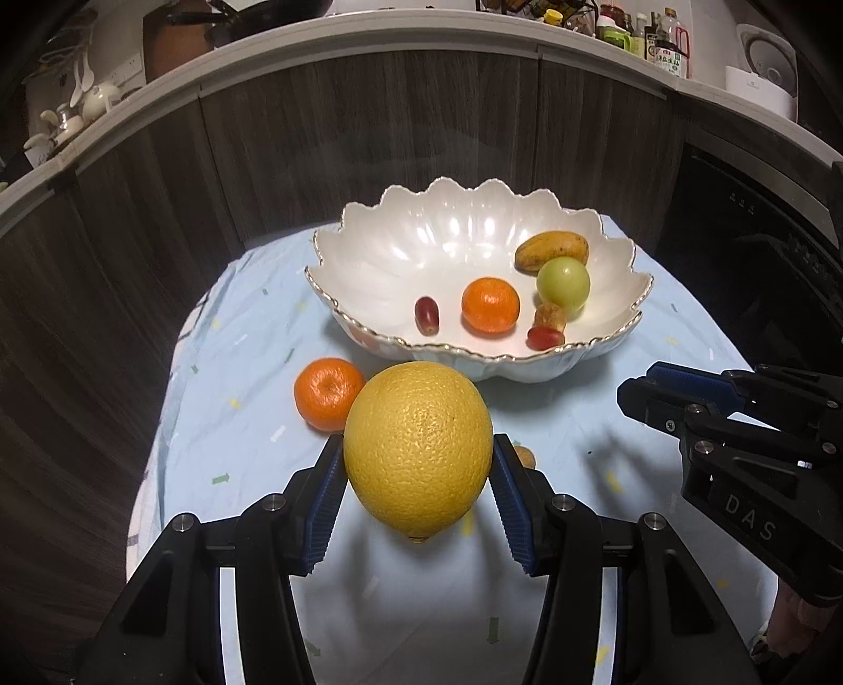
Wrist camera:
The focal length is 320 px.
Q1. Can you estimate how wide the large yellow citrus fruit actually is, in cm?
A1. The estimated width of the large yellow citrus fruit is 5 centimeters.

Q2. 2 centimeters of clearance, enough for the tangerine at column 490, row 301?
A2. no

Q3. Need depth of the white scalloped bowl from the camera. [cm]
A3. Looking through the camera, the white scalloped bowl is about 33 centimeters away.

